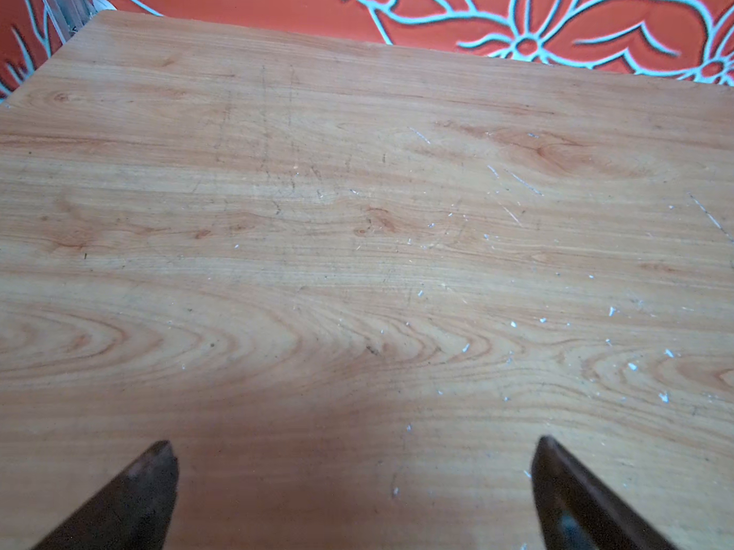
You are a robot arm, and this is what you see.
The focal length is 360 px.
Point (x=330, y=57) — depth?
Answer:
around 347 millimetres
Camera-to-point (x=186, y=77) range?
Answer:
around 299 millimetres
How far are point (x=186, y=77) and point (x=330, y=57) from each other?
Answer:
around 138 millimetres
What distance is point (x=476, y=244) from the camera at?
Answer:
around 236 millimetres
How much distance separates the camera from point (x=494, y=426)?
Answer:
around 175 millimetres
